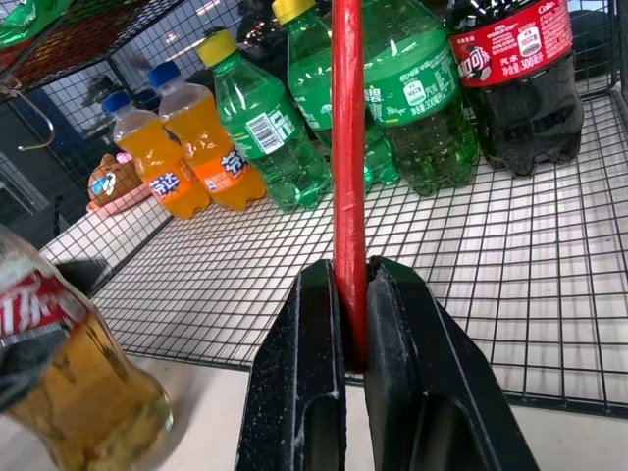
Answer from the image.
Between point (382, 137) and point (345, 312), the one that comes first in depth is point (345, 312).
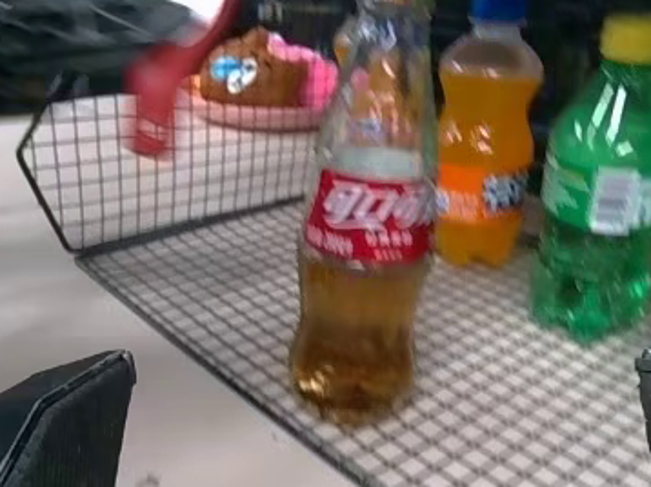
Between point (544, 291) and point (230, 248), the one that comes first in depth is point (544, 291).
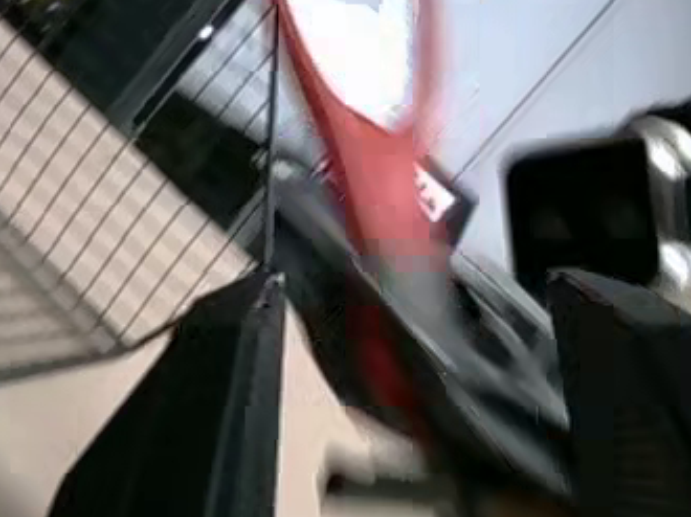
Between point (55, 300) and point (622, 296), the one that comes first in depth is point (622, 296).
